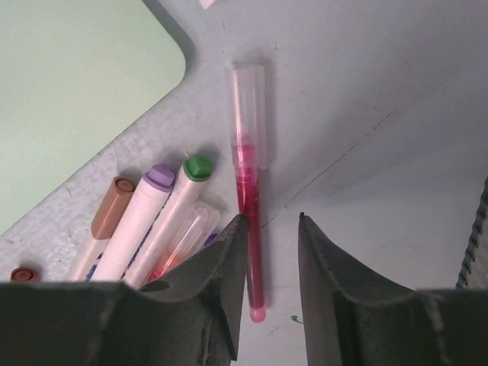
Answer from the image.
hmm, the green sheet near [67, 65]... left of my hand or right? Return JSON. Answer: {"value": "left"}
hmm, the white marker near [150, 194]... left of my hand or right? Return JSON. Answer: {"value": "left"}
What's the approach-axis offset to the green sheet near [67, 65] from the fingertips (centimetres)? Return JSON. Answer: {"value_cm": 3.1}
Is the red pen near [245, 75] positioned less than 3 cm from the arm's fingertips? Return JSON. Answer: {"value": false}
